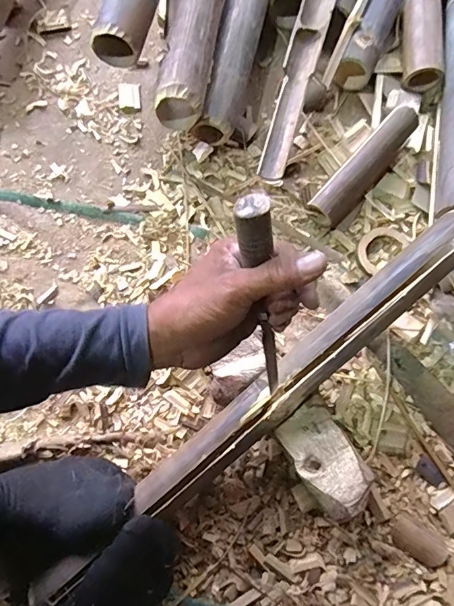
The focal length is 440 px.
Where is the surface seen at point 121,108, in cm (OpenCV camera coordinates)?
(-15.9, -29.0, 66.3)

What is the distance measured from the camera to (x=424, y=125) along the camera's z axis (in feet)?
2.245

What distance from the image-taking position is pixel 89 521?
0.459m

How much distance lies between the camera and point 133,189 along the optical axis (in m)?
0.636

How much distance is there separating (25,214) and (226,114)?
1.021ft

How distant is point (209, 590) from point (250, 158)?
1.896ft

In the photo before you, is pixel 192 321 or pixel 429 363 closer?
pixel 192 321

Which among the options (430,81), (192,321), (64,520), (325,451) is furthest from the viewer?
(430,81)

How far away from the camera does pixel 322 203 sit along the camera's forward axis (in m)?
0.598

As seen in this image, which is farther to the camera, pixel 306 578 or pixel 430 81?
pixel 430 81

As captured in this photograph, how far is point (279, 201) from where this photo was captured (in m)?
0.638

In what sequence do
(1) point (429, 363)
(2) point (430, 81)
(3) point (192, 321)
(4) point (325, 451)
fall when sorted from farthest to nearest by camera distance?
1. (2) point (430, 81)
2. (1) point (429, 363)
3. (4) point (325, 451)
4. (3) point (192, 321)

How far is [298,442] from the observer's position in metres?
0.521

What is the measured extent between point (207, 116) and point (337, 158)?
0.679 feet

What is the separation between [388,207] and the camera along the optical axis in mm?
642

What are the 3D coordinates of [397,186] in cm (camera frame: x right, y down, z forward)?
(24.6, -16.8, 65.1)

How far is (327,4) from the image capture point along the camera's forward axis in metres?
0.639

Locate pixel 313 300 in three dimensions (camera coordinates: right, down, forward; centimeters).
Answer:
(6.4, -0.1, 33.0)

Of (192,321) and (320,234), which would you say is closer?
(192,321)

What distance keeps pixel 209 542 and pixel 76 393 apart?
250 mm

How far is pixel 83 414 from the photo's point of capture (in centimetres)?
55.6

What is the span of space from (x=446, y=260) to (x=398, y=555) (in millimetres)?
363

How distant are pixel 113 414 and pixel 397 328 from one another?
1.274ft
